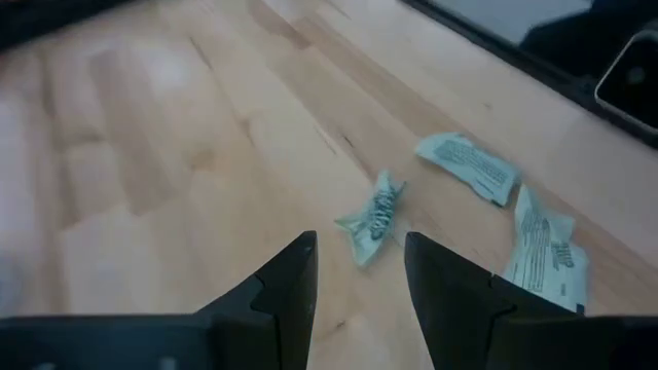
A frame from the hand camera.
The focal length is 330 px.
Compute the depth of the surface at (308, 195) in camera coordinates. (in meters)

Somewhere near 0.20 m.

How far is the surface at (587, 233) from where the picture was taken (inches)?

Around 6 in.

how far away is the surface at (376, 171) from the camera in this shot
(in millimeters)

201 mm from the camera.

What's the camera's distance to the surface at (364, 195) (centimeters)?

Around 19 cm.

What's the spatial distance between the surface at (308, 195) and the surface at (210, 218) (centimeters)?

Estimated: 6 cm.

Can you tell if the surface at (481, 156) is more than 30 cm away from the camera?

No.

